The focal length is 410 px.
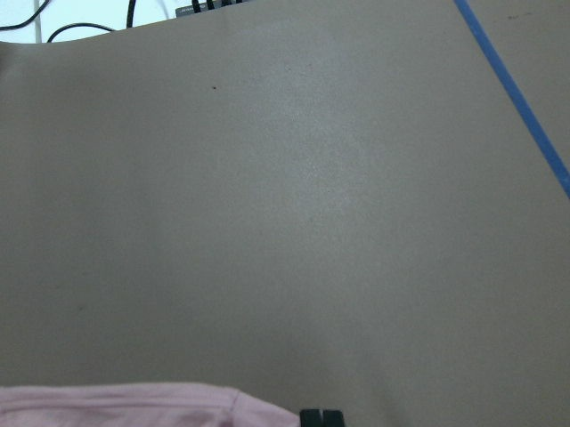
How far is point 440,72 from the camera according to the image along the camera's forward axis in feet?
1.034

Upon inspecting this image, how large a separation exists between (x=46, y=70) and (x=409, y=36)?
28.7 cm

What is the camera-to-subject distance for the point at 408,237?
0.265m

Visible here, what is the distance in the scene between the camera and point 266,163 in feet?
0.941

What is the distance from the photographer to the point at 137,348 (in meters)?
0.241

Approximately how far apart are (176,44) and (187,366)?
242mm

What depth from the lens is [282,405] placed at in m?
0.229

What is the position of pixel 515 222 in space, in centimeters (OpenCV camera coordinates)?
(14.9, 0.7, 26.8)

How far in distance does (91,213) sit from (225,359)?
0.431ft

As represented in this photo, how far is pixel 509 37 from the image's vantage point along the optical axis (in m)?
0.328

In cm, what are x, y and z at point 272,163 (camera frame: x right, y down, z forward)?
(-1.0, -3.4, 28.7)

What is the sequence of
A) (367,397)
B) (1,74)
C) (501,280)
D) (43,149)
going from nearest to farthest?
(367,397)
(501,280)
(43,149)
(1,74)

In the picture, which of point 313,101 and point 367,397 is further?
point 313,101

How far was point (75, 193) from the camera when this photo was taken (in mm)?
279

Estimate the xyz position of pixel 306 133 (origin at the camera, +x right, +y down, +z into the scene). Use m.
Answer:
(0.015, -0.056, 0.296)

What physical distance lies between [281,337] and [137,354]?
3.32 inches

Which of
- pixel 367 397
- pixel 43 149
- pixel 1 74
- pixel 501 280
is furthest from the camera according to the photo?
pixel 1 74

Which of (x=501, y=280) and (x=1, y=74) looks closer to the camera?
(x=501, y=280)

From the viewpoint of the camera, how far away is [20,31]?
0.482m

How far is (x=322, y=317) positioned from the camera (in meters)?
0.247

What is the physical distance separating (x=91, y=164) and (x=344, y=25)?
0.732 feet

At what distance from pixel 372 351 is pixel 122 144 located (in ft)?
0.716
